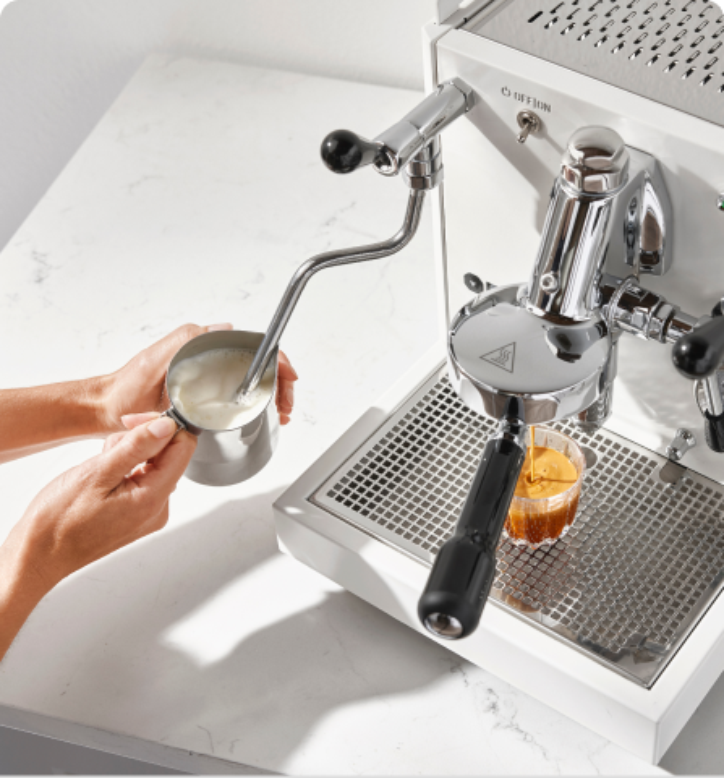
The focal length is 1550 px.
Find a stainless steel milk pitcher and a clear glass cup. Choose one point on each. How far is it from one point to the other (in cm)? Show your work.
Stainless steel milk pitcher: at (230, 443), depth ≈ 97.8 cm
Clear glass cup: at (546, 509), depth ≈ 94.8 cm
Difference in the image plane ≈ 19.9 cm
Depth difference = 97.8 − 94.8 = 3.0 cm
Total distance = √(difference in the image plane² + depth difference²) = √(19.9² + 3.0²) = 20.1 cm
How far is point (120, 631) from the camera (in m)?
1.025
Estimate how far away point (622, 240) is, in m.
0.915
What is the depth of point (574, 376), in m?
0.872
